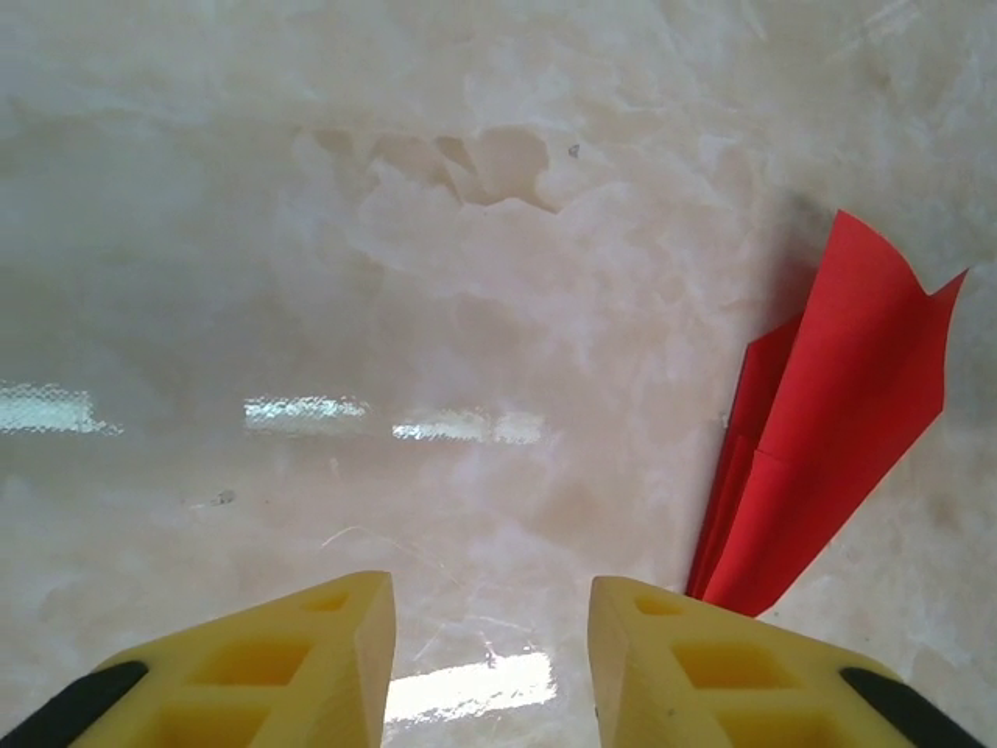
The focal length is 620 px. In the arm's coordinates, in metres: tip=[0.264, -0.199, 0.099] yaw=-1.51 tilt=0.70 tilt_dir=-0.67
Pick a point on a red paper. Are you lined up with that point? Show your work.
Red paper: at (843, 385)
Spot straight below the gripper: (336, 513)
Gap right in the image: about 0.196 m
Gap up in the image: about 0.040 m
Image right, in the arm's axes = (cos(yaw), sin(yaw)) = (cos(-1.51), sin(-1.51)) = (0.061, -0.998)
Image up, in the arm's axes = (-sin(yaw), cos(yaw)) = (0.998, 0.061)
Move = gap right * image right + gap up * image up = 0.196 * (0.061, -0.998) + 0.040 * (0.998, 0.061) = (0.052, -0.193) m
Target = tip + move = (0.264, -0.199) + (0.052, -0.193) = (0.316, -0.392) m
Length of the move = sqrt(0.052^2 + (-0.193)^2) = 0.200 m
Lined up (within 0.02 m)? 0.200 >= 0.02, so no
